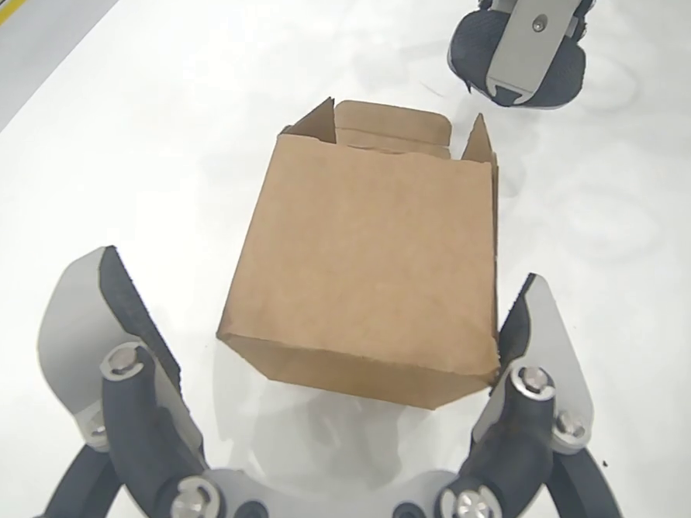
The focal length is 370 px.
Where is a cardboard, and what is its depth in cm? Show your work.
Pixel: (361, 288)
Edge pixels: (250, 225), (495, 270)
Size in pixels = √((495 − 250)² + (270 − 225)²) = 249 px
Physical size ≈ 7.8 cm
Depth = focal length × physical size ÷ size in pixels = 370 × 7.8 ÷ 249 = 11.6 cm
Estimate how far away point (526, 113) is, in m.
0.256
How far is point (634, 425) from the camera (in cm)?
16.7
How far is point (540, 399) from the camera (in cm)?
7.7
